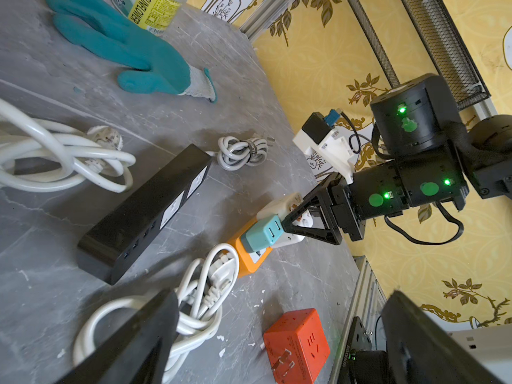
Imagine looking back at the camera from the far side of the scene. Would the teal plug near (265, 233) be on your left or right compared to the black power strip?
left

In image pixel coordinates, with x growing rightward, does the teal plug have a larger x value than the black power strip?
yes

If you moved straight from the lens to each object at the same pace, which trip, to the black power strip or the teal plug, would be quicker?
the black power strip

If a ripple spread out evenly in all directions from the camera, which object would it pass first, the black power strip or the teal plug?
the black power strip

